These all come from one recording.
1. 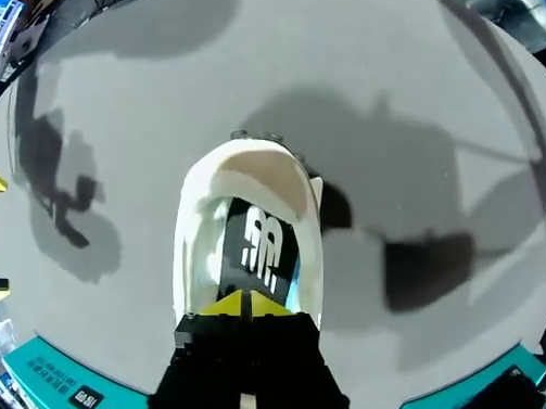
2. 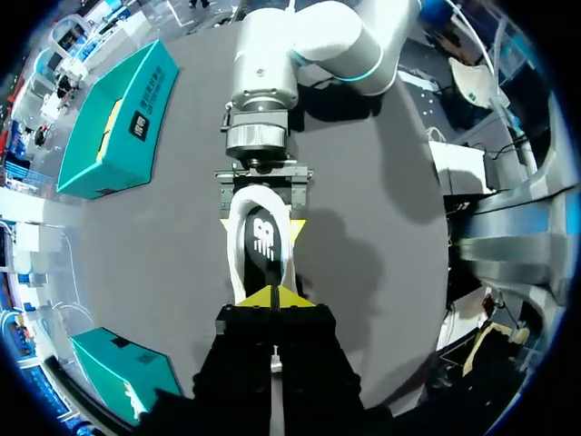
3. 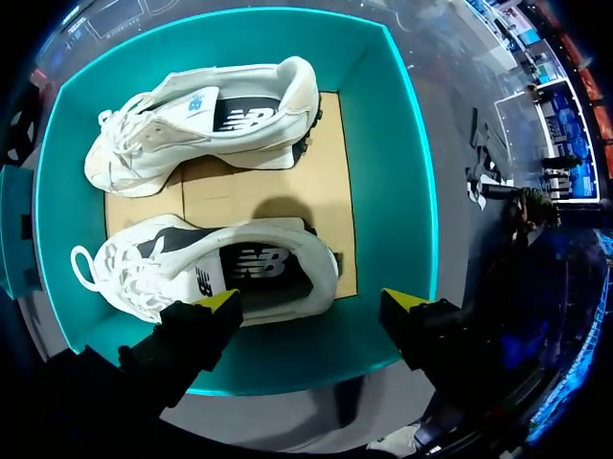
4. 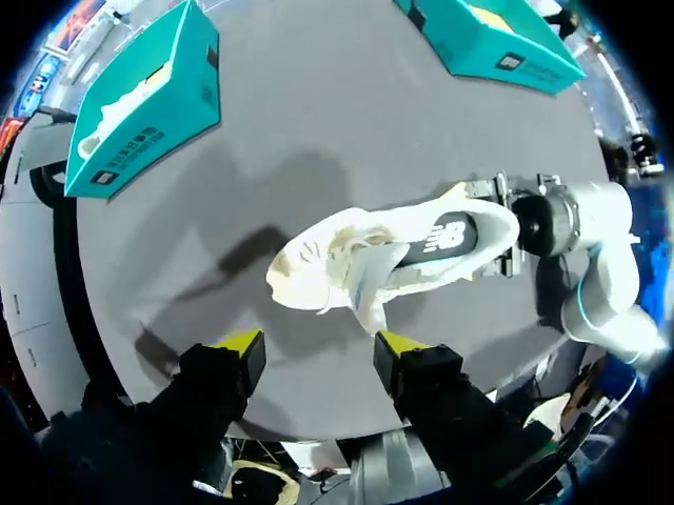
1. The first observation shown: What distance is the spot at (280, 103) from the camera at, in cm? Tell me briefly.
The camera is 18.6 cm from the spot at (280, 103).
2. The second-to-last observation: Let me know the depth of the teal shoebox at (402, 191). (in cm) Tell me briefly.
Its depth is about 15.2 cm.
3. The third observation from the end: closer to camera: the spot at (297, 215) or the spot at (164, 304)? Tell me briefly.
It's the spot at (297, 215).
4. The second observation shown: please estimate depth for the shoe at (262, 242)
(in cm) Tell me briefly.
Estimated at 27.0 cm.
